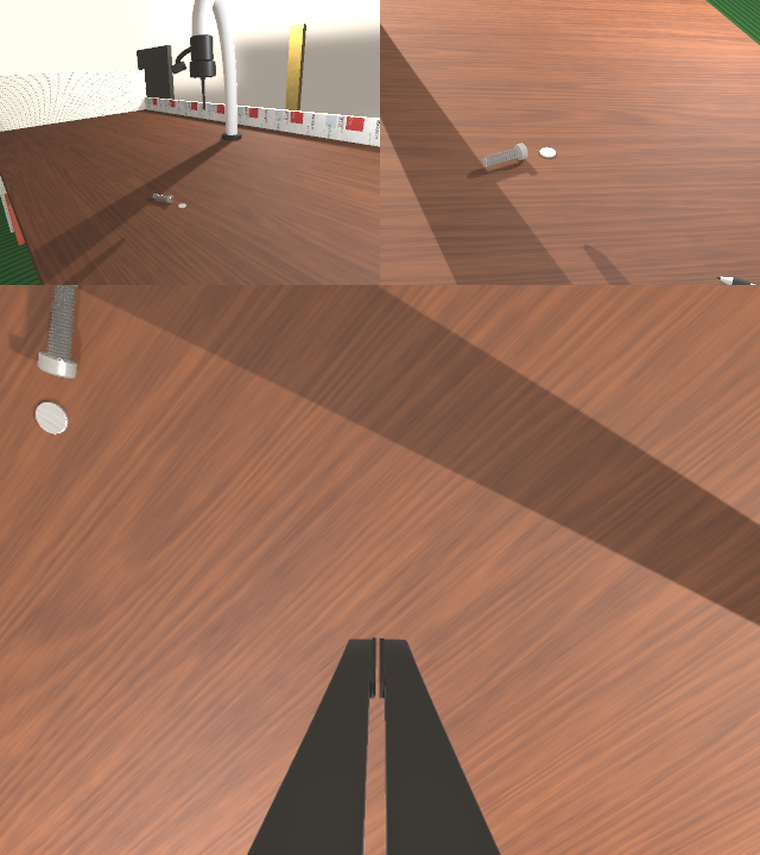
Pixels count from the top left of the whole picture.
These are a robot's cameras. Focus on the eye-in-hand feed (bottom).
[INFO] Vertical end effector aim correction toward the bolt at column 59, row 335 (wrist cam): Up.
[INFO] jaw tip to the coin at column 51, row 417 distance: 29 cm.
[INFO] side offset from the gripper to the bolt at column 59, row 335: Left by 19 cm.
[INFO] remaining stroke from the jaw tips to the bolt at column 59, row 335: 18 cm.
